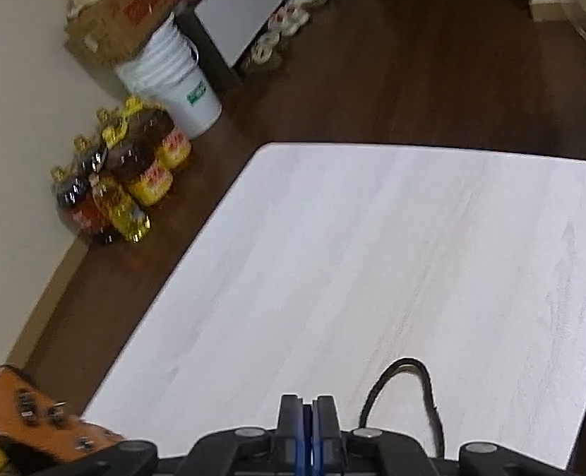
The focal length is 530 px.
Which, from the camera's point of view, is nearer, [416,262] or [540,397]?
[540,397]

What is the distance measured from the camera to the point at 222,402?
41.7 centimetres

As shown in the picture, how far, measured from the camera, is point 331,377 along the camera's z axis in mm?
388

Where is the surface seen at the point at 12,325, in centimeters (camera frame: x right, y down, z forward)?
(-104.2, 29.9, 172.8)

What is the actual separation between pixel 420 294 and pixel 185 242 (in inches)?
56.78

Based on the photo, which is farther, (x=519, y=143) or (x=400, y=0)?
(x=400, y=0)

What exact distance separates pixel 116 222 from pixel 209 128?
1.956ft

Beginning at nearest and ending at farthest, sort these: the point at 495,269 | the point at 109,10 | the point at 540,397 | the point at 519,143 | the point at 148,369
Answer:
the point at 540,397
the point at 495,269
the point at 148,369
the point at 519,143
the point at 109,10

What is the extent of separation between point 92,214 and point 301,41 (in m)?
1.274

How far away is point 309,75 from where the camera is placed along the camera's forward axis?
2.137 metres

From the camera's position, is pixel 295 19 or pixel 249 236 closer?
pixel 249 236

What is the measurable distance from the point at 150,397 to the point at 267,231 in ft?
0.653

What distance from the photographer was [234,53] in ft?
7.547

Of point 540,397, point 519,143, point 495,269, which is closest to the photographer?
point 540,397

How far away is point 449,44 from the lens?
185.5 centimetres

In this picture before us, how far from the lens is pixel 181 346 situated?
1.576 ft

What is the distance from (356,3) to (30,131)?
5.382 feet

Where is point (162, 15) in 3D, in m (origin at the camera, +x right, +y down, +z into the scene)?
(-0.531, -0.912, 1.966)

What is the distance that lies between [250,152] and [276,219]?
144.1 centimetres

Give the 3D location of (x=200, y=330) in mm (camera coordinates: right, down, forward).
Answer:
(-87, 86, 483)

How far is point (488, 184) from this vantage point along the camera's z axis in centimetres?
43.1

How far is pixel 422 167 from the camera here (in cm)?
48.3

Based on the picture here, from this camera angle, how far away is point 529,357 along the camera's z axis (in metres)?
0.323
